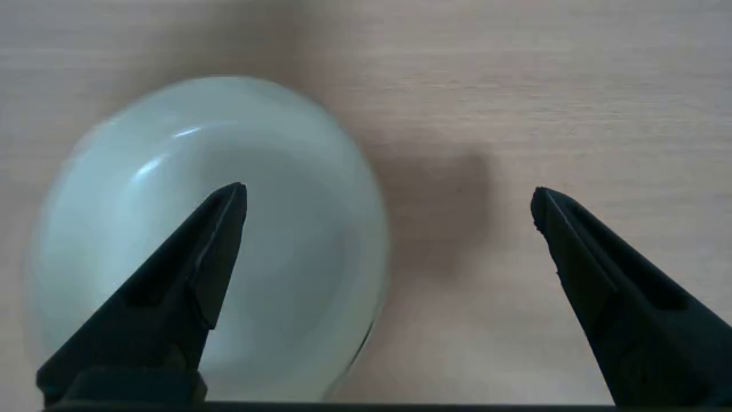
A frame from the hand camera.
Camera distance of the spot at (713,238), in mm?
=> Roughly 152 mm.
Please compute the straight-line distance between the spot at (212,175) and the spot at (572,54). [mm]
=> Roughly 183 mm.
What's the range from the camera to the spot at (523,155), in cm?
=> Roughly 16.8 cm.
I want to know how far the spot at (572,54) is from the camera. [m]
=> Roughly 0.181 m.
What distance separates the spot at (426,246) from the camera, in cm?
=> Roughly 16.0 cm.
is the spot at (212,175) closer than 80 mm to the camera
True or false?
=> False.
